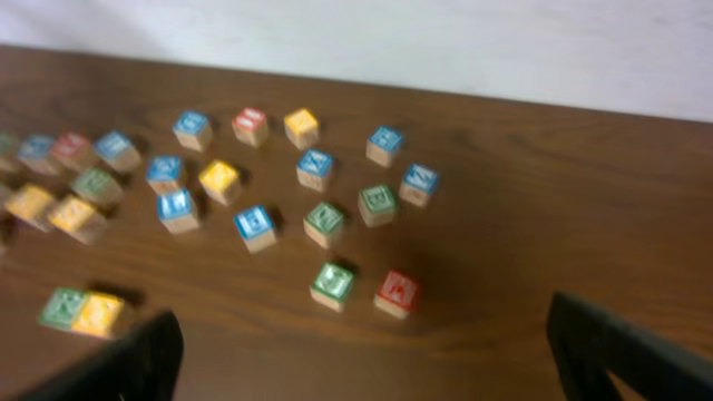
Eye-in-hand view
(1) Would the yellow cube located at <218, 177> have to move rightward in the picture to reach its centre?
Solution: Yes
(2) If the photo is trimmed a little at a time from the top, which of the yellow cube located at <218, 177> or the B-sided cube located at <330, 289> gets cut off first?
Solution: The yellow cube
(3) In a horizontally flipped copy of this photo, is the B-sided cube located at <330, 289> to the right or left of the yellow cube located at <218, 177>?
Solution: Left
